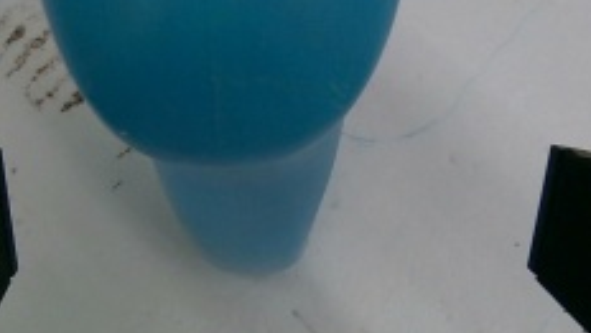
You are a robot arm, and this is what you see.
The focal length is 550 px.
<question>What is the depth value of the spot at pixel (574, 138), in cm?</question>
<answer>22.7 centimetres</answer>
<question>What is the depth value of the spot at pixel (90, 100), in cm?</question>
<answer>6.7 centimetres</answer>
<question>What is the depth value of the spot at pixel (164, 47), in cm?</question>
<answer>5.9 centimetres</answer>
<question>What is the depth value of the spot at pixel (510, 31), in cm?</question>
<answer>24.0 centimetres</answer>
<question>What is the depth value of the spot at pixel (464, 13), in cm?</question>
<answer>24.1 centimetres</answer>
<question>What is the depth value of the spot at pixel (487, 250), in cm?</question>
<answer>21.2 centimetres</answer>
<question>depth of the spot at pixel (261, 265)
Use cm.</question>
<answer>18.1 centimetres</answer>
